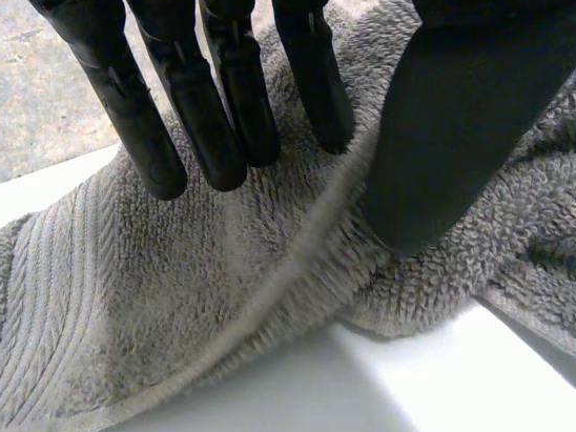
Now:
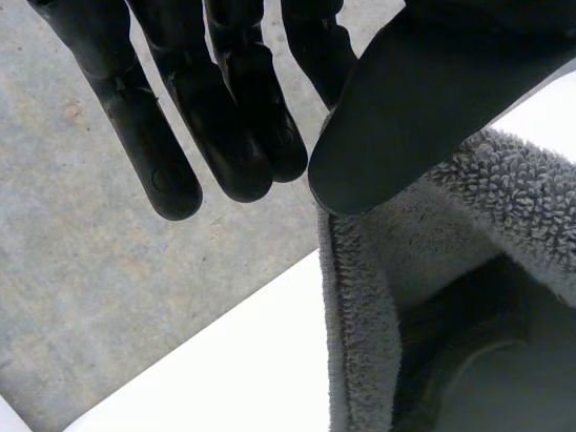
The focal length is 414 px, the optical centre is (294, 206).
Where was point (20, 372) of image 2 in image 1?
out of view
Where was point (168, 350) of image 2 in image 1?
out of view
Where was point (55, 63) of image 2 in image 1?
out of view
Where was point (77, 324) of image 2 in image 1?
out of view
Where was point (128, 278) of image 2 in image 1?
out of view
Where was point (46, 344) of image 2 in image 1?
out of view
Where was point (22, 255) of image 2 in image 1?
out of view
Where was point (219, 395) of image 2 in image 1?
out of view
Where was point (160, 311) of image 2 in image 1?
out of view
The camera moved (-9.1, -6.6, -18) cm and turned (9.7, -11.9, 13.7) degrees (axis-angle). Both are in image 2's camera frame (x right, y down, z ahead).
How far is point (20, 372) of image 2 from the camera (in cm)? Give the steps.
In image 1: out of view, so can't triangulate
Depth by eye ~ 62.7 cm
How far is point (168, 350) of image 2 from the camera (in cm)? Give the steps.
In image 1: out of view, so can't triangulate
Depth by eye ~ 68.8 cm
